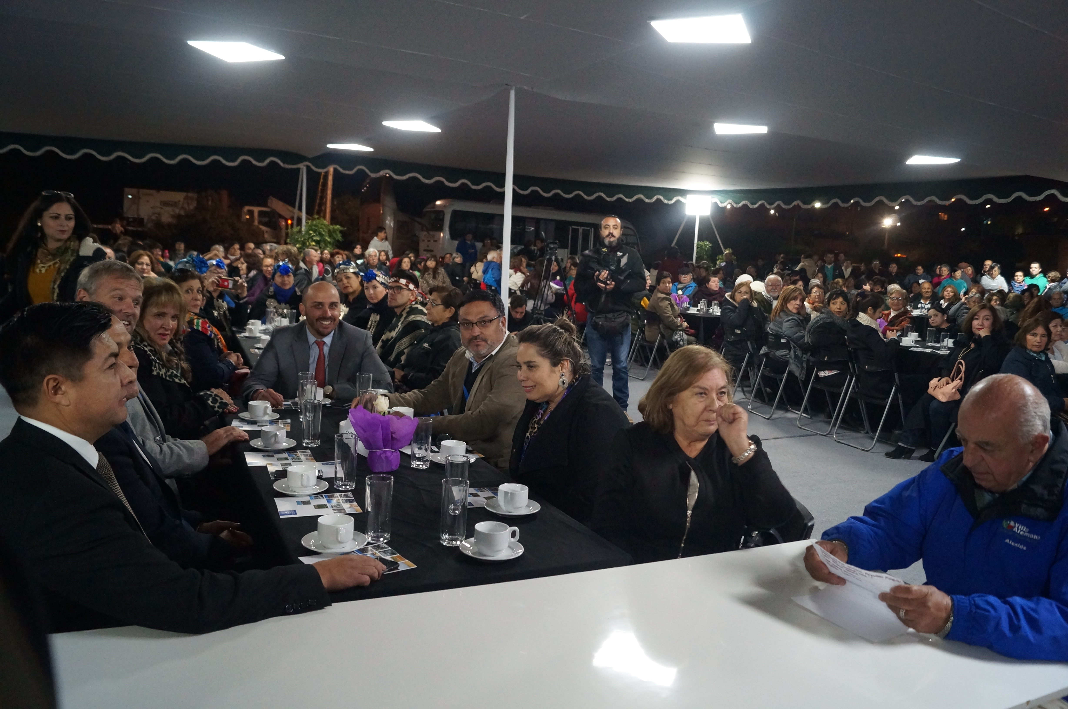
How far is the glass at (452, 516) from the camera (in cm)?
185.0
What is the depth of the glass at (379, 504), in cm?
184.9
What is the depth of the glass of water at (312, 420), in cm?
264.7
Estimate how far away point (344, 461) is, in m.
2.343
